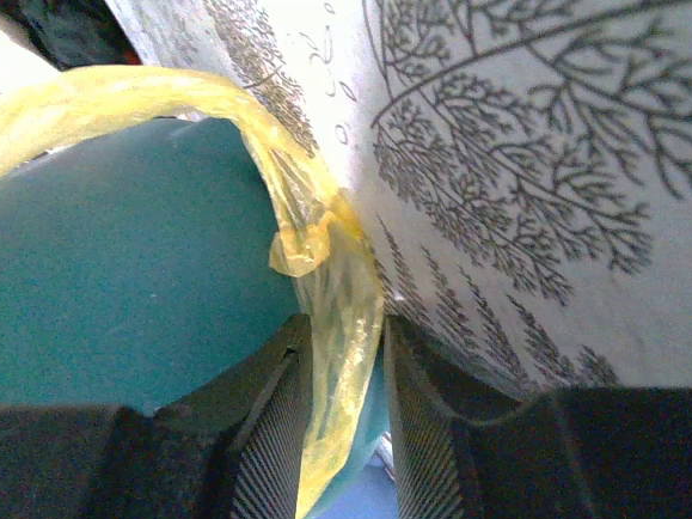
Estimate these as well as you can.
From the viewpoint, the teal bin at column 117, row 282 is farther than the spot at column 677, row 26 by approximately 88 millimetres.
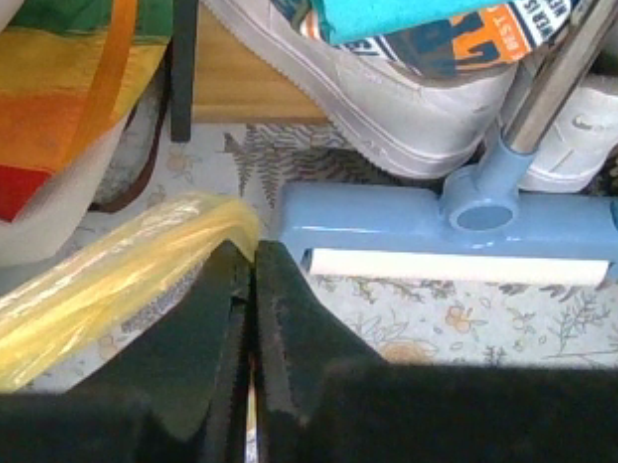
From the viewpoint, the blue floor sweeper at column 465, row 231 is farther than the spot at column 581, row 420 by approximately 422 millimetres.
